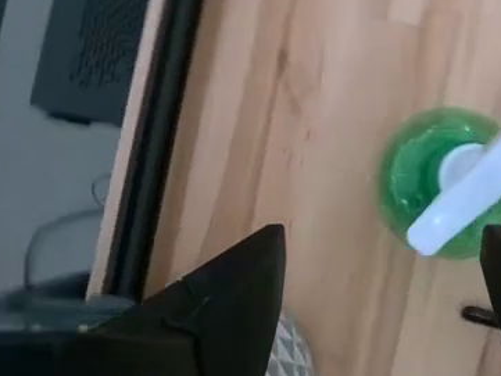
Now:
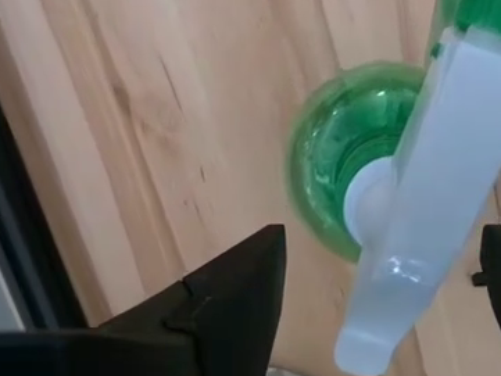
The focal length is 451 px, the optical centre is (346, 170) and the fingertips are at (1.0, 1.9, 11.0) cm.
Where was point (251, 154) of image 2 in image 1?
[351, 139]
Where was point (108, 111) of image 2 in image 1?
[268, 63]
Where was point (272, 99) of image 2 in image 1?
[385, 109]
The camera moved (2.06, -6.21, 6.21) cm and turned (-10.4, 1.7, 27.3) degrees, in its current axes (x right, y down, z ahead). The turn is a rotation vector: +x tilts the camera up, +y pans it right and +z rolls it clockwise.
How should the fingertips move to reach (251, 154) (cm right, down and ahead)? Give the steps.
Match in image 1: (351, 139)
Lens distortion: small
Without the rotation = (351, 139) rotated by (10.4, -1.7, -27.3) degrees = (303, 62)
Parallax in y = 62 − 154 = -92 px
Pixels from centre = 62 − 170 = -108 px
Depth = (focal length × move down − pixels from centre × move ahead) ÷ parallax = (451 × (-6.21) − (-108) × 6.21) ÷ (-92) = (-2800.71 − (-670.68)) ÷ (-92) = -2130.03 ÷ (-92) = 23.2 cm
Right of the camera = (x − centre x) × depth ÷ focal length = (251 − 346) × 23.2 ÷ 451 = -4.9 cm
Down from the camera = (y − centre y) × depth ÷ focal length = (154 − 170) × 23.2 ÷ 451 = -0.8 cm
Offset = (right, down, depth) − fingertips = (-4.9, -0.8, 23.2) − (1.0, 1.9, 11.0) = (-5.9, -2.7, 12.2) cm
Between the fingers? no
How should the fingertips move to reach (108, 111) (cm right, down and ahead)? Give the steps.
Match in image 1: (268, 63)
Lens distortion: small
Without the rotation = (268, 63) rotated by (10.4, -1.7, -27.3) degrees = (187, 29)
Parallax in y = 29 − 111 = -82 px
Pixels from centre = 29 − 170 = -141 px
Depth = (focal length × move down − pixels from centre × move ahead) ÷ parallax = (451 × (-6.21) − (-141) × 6.21) ÷ (-82) = (-2800.71 − (-875.61)) ÷ (-82) = -1925.1 ÷ (-82) = 23.5 cm
Right of the camera = (x − centre x) × depth ÷ focal length = (108 − 346) × 23.5 ÷ 451 = -12.4 cm
Down from the camera = (y − centre y) × depth ÷ focal length = (111 − 170) × 23.5 ÷ 451 = -3.1 cm
Offset = (right, down, depth) − fingertips = (-12.4, -3.1, 23.5) − (1.0, 1.9, 11.0) = (-13.4, -5.0, 12.5) cm
Between the fingers? no
